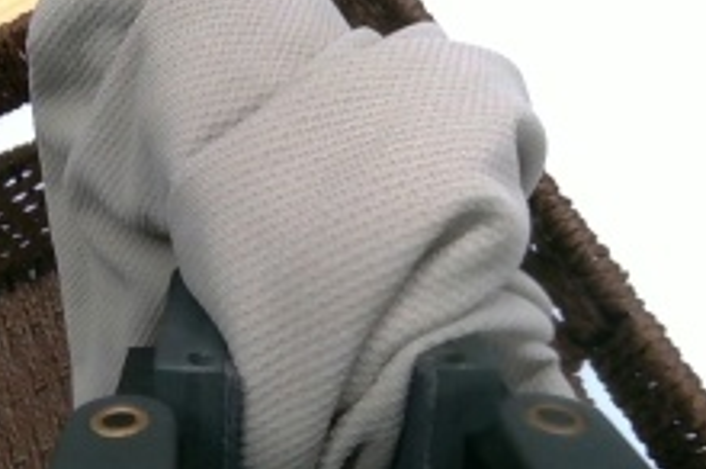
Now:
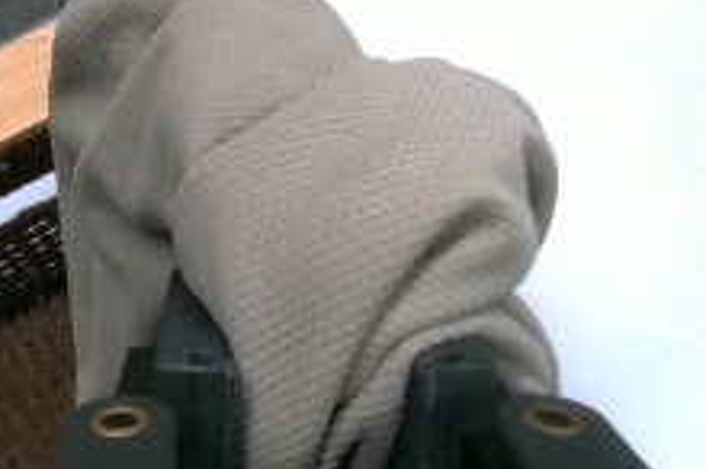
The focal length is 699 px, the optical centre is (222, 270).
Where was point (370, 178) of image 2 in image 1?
moved
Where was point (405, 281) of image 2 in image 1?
moved
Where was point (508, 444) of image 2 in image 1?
on the gripper
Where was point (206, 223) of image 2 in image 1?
moved
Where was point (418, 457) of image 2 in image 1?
on the gripper
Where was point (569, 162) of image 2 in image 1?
out of view
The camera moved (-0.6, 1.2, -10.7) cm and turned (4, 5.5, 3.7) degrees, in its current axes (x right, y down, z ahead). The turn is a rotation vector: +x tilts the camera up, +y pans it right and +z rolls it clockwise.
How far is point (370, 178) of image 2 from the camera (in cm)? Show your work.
Same point in image 1: it moved, so can't triangulate
Depth by eye ≈ 8.2 cm
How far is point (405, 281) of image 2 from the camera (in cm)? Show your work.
Same point in image 1: it moved, so can't triangulate
Depth by eye ≈ 8.2 cm
